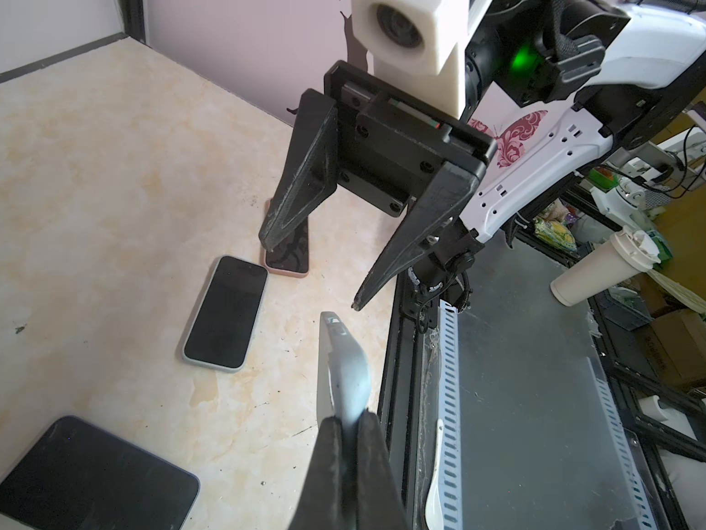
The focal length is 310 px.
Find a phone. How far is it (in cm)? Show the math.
Pixel: (219, 337)
Opposite edges: (209, 367), (244, 261)
Size in pixels = √((244 - 209)² + (367 - 261)²) = 112 px
Actual size ≈ 14.5 cm
Depth = focal length × actual size / size in pixels = 310 × 14.5 / 112 = 40.1 cm
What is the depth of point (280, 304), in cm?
45.0
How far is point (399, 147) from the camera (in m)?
0.161
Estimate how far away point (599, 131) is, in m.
0.376
